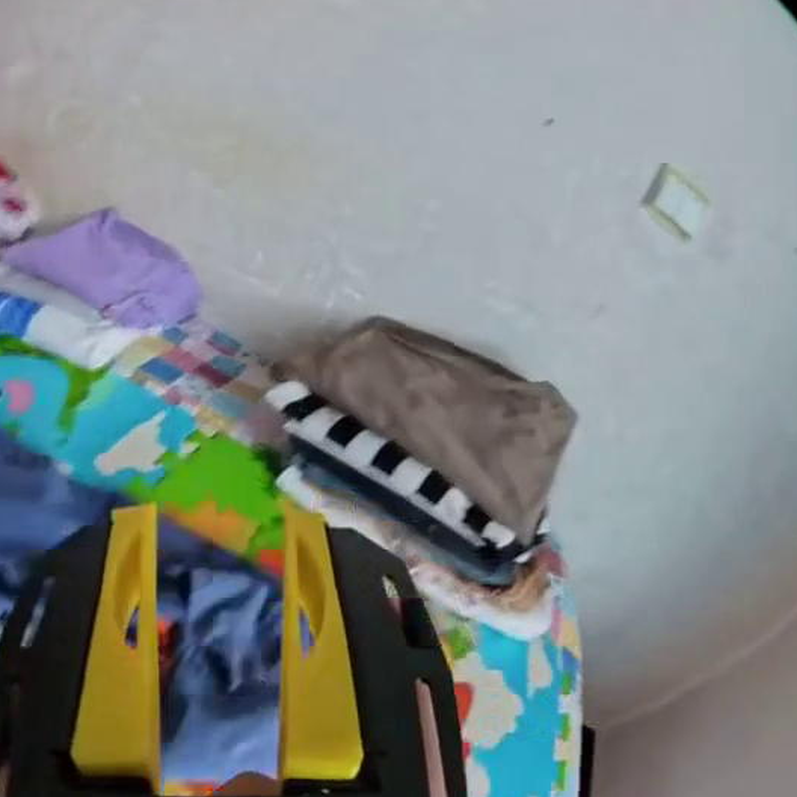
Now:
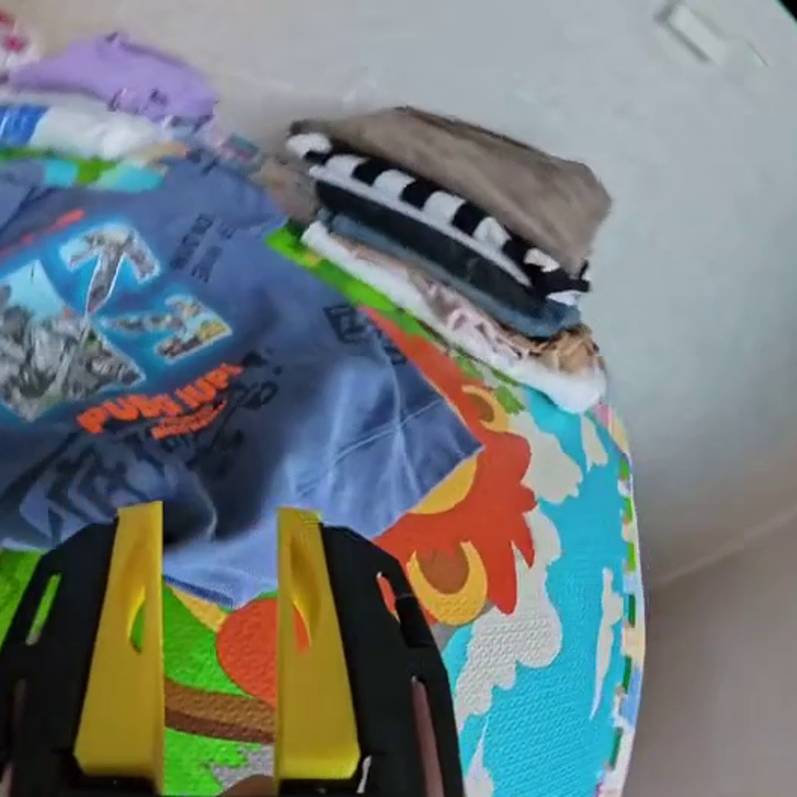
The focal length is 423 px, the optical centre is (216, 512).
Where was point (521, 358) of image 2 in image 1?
[474, 603]
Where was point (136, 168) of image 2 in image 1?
[123, 378]
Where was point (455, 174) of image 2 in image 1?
[423, 435]
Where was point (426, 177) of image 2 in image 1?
[396, 442]
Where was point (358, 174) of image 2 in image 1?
[333, 434]
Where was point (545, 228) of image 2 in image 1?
[504, 493]
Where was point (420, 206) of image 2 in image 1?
[389, 473]
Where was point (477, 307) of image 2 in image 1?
[436, 560]
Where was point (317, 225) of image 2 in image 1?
[292, 470]
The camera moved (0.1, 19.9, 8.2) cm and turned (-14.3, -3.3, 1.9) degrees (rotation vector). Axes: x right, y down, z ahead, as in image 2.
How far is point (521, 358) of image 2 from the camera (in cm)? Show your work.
Same point in image 1: (474, 603)
Lens distortion: too large to triangulate
Estimated depth ~ 48.8 cm
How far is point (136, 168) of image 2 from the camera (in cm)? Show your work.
Same point in image 1: (123, 378)
Lens distortion: too large to triangulate
Estimated depth ~ 62.4 cm
